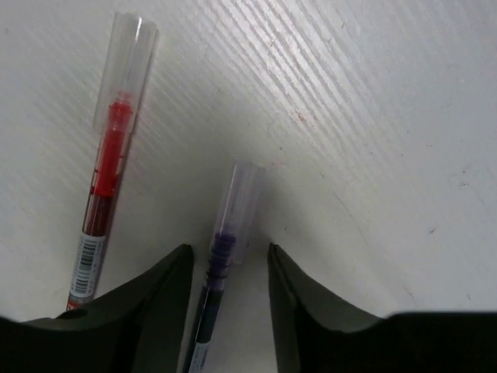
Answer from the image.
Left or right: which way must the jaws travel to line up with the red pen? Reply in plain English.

Left, no doubt.

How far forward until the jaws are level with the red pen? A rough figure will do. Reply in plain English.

Looks like 5 cm.

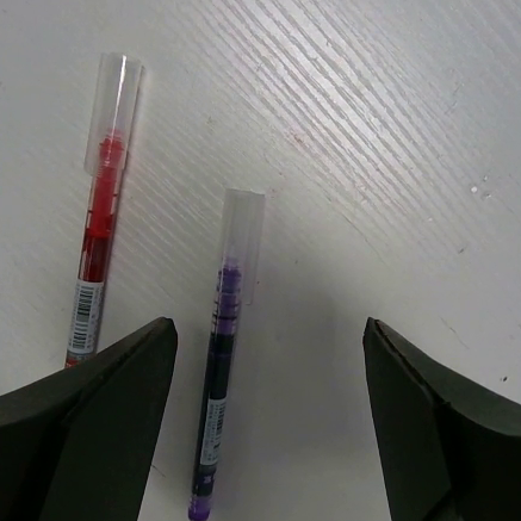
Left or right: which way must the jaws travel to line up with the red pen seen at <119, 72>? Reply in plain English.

Left, no doubt.

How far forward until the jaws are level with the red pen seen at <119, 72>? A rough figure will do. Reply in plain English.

Looks like 8 cm.

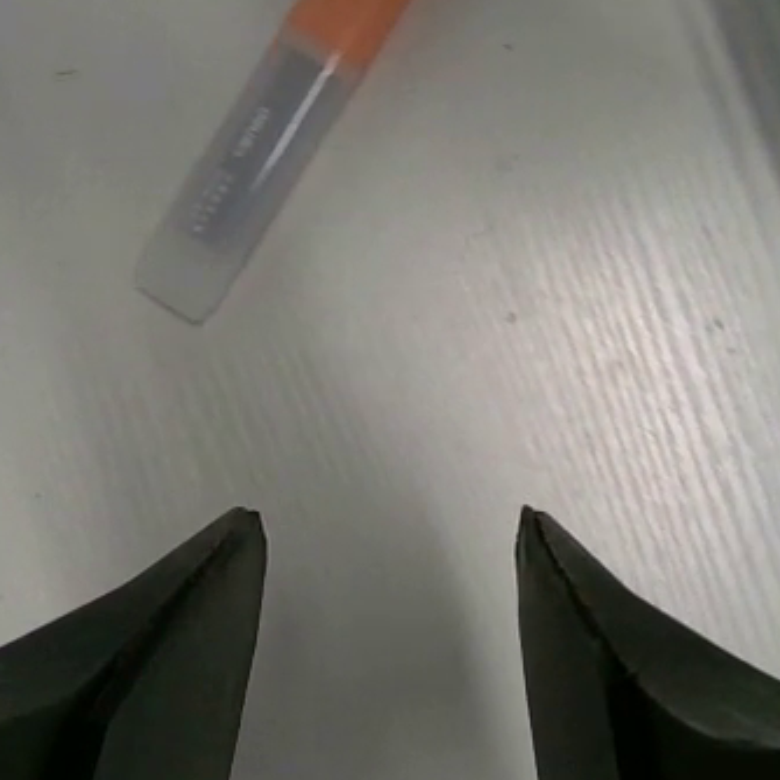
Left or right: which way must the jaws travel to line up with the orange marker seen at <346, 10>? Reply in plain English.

Left, no doubt.

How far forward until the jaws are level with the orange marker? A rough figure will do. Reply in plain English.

Looks like 14 cm.

